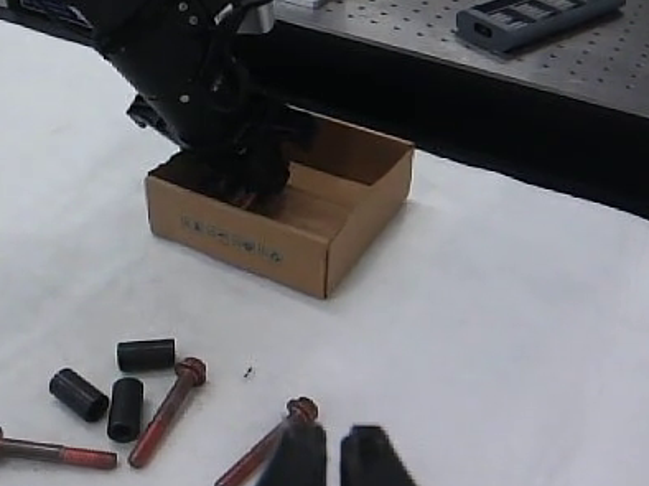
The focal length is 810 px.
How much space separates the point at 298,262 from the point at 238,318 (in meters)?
0.06

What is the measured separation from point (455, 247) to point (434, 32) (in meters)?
0.27

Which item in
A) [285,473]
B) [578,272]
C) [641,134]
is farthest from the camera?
[641,134]

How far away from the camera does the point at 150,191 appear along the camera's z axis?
0.58 metres

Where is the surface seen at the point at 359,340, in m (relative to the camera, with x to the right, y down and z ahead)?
(0.024, 0.065, 0.532)

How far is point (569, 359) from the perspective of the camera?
52.8 centimetres

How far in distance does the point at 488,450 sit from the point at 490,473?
16mm

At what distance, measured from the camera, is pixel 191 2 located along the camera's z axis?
0.48 m

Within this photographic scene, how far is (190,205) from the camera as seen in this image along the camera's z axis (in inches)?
22.34

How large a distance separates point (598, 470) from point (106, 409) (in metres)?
0.29

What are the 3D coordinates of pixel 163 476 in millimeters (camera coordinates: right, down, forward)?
(-88, 128, 443)

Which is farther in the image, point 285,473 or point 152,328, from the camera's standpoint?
point 152,328

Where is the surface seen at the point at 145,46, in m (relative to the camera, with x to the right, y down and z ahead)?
(-0.108, -0.118, 0.484)

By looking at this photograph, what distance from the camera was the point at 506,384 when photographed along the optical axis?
1.668 ft

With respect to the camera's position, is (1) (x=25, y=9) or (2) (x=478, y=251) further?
(1) (x=25, y=9)

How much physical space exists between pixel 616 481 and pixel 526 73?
1.305 feet

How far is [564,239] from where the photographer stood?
62.9 centimetres

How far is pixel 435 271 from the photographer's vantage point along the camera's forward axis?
1.937 feet

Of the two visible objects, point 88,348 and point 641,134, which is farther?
point 641,134

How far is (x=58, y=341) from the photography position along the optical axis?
0.52m

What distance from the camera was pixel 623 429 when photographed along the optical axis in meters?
0.49

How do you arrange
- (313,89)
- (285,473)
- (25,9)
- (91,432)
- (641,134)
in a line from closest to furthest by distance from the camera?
1. (285,473)
2. (91,432)
3. (641,134)
4. (313,89)
5. (25,9)

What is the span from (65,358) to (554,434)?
30.3 cm
